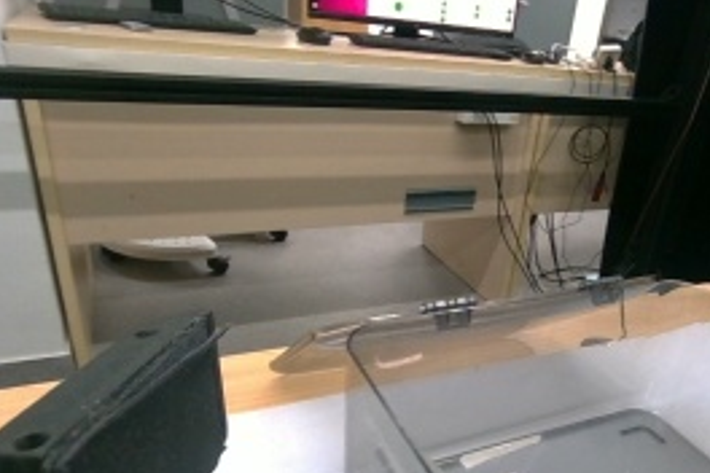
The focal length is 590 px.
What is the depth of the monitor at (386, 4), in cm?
169.4
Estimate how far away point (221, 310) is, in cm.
168.1
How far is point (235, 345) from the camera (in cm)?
152.1
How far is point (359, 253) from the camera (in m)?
2.138
